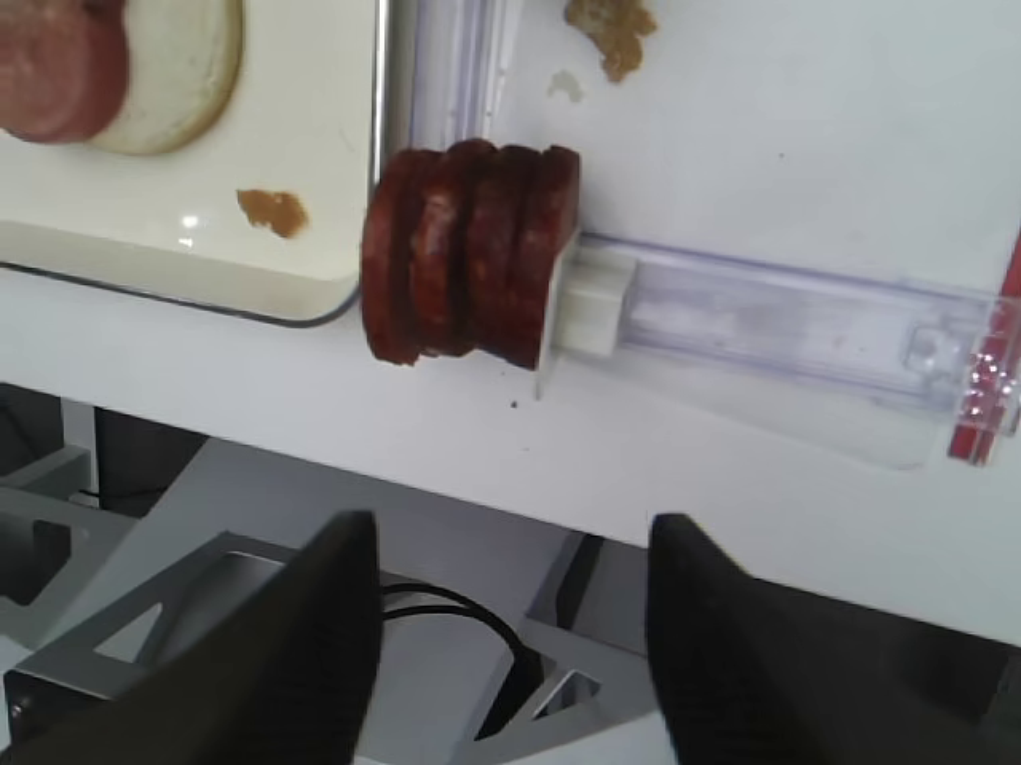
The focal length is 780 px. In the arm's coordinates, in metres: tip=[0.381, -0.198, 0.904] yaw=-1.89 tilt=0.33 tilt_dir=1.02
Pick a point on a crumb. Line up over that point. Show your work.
Crumb: at (614, 24)
Where the gripper would land: (651, 339)
Error right in the image ≈ -0.016 m
Error up in the image ≈ 0.092 m
Image right, in the arm's axes = (cos(yaw), sin(yaw)) = (cos(-1.89), sin(-1.89)) = (-0.314, -0.949)
Image up, in the arm's axes = (-sin(yaw), cos(yaw)) = (0.949, -0.314)
Move = error right × image right + error up × image up = -0.016 × (-0.314, -0.949) + 0.092 × (0.949, -0.314) = (0.092, -0.014) m
New position = tip + move = (0.381, -0.198) + (0.092, -0.014) = (0.473, -0.212) m
Distance to move = √(0.092² + (-0.014)²) = 0.093 m
Lined up before the move (within 0.02 m)? 0.093 ≥ 0.02, so no
